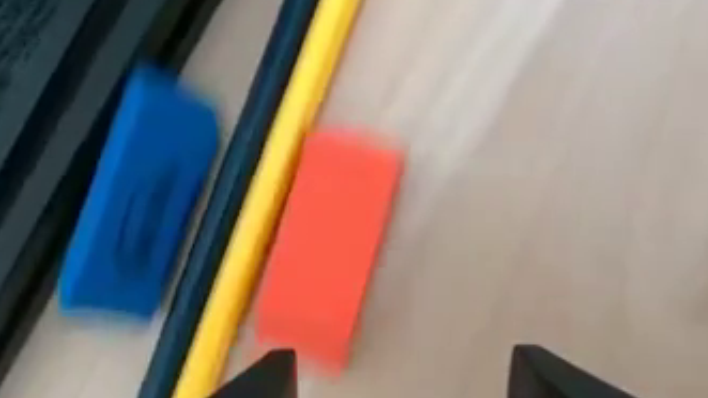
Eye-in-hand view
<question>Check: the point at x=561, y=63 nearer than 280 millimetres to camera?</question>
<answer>yes</answer>
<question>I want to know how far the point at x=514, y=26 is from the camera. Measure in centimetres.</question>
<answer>15.0 centimetres or so.</answer>
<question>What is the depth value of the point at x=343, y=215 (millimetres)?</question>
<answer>Approximately 148 millimetres.</answer>
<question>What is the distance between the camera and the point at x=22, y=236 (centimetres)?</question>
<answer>Somewhere near 14.4 centimetres.</answer>
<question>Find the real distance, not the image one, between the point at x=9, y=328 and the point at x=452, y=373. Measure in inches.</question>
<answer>The distance is about 3.9 inches.</answer>
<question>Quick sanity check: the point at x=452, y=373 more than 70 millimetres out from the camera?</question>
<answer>yes</answer>
